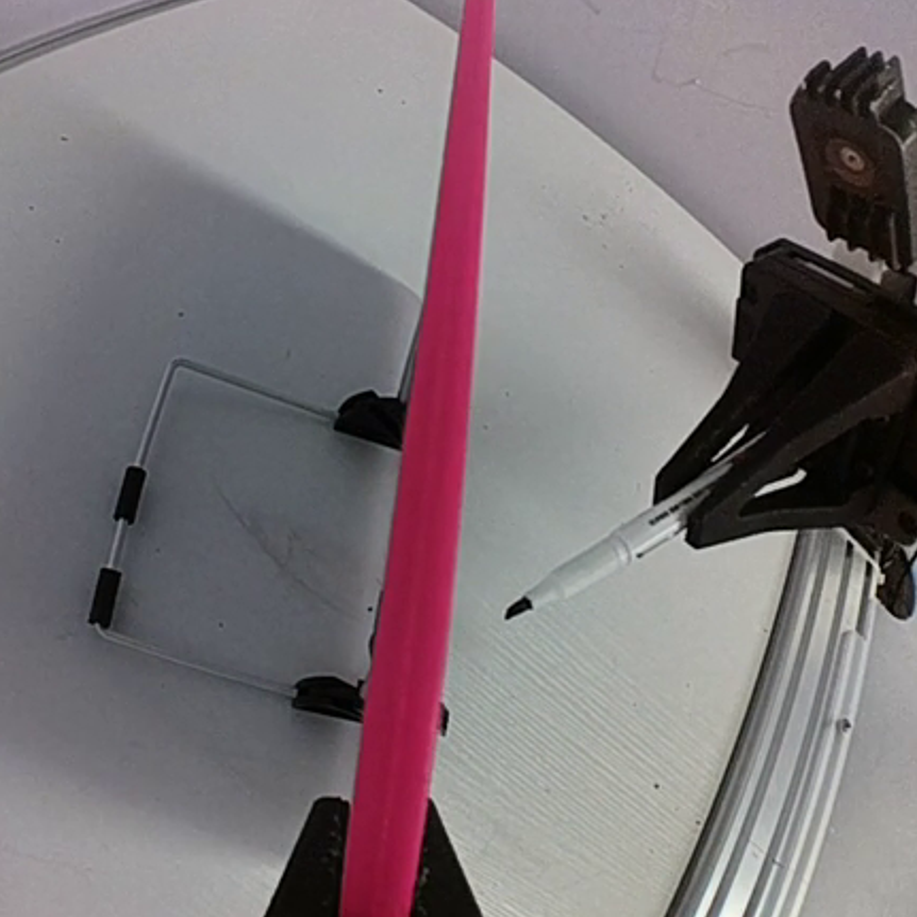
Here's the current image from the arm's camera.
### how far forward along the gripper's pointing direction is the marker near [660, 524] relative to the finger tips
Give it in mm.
About 91 millimeters

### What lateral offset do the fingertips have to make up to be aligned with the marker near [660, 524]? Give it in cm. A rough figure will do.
7 centimeters to the right

